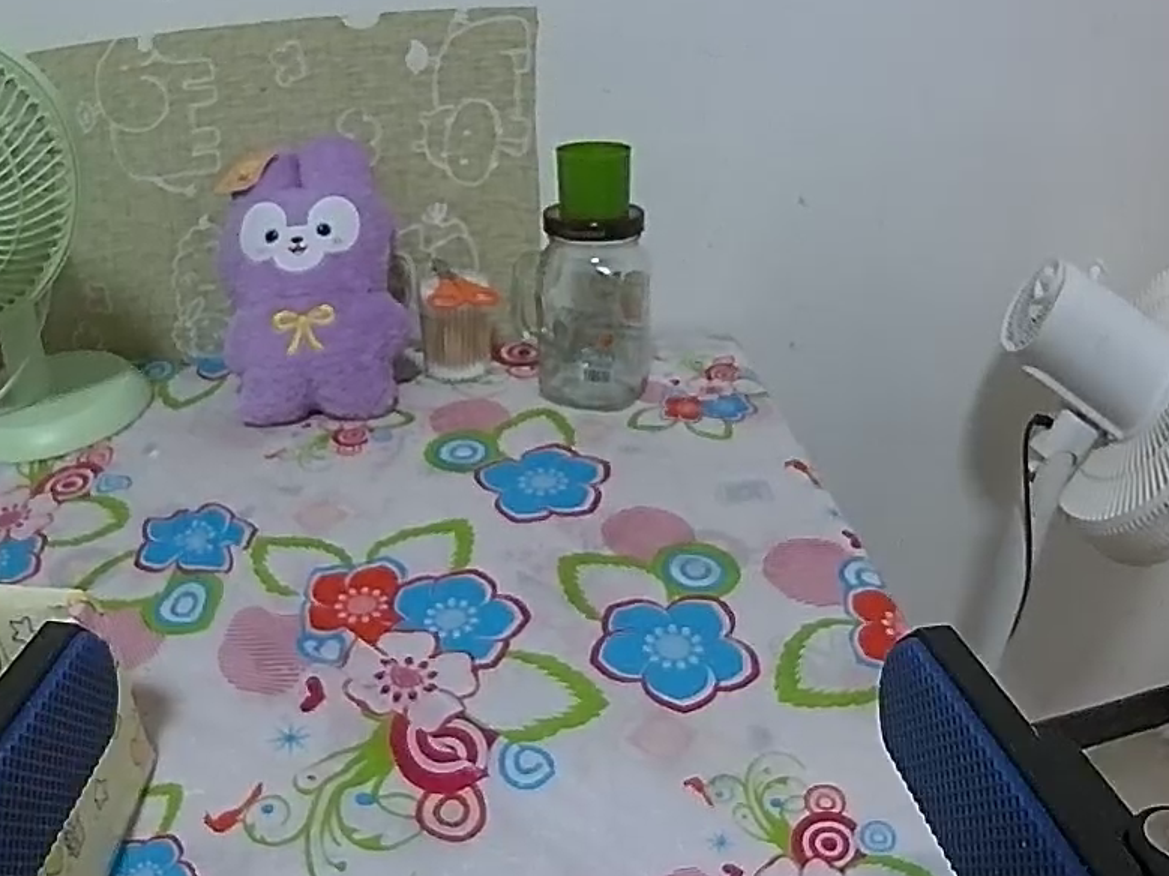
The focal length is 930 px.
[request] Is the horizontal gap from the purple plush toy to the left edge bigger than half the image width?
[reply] no
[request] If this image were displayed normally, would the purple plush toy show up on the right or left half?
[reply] left
